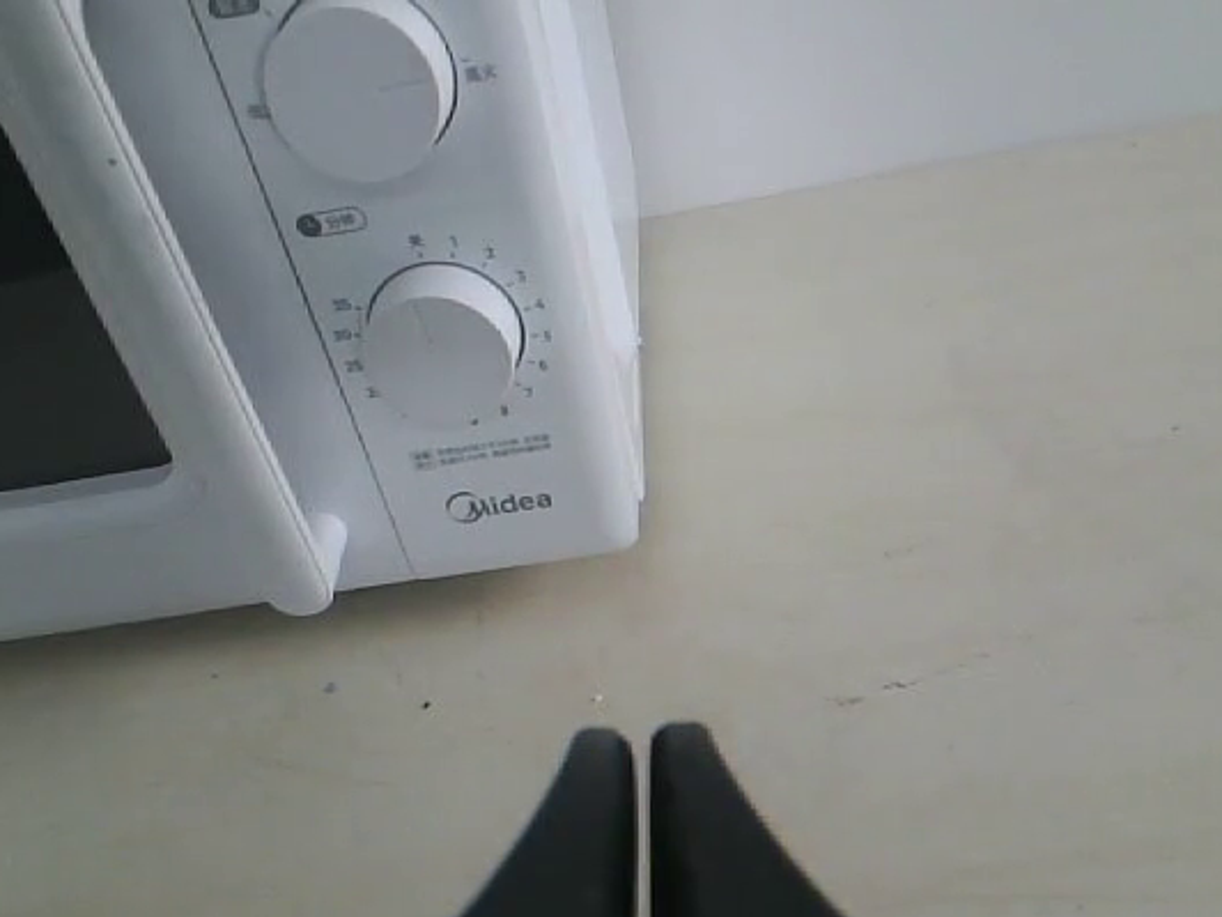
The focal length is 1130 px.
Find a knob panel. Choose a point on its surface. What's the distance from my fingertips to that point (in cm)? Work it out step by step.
Where the fingertips would meet: at (656, 821), depth ≈ 12.0 cm
Knob panel: at (449, 345), depth ≈ 32.4 cm
Forward = object depth - fingertip depth = 32.4 - 12.0 = 20.4 cm
Right of the fingertips ≈ -5.7 cm
Down from the fingertips ≈ -7.9 cm
Straight-line distance = sqrt(forward^2 + right^2 + down^2) = sqrt(20.4^2 + (-5.7)^2 + (-7.9)^2) = 22.6 cm
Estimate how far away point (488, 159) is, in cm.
30.3
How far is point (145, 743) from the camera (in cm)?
38.3
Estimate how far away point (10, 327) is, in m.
0.332
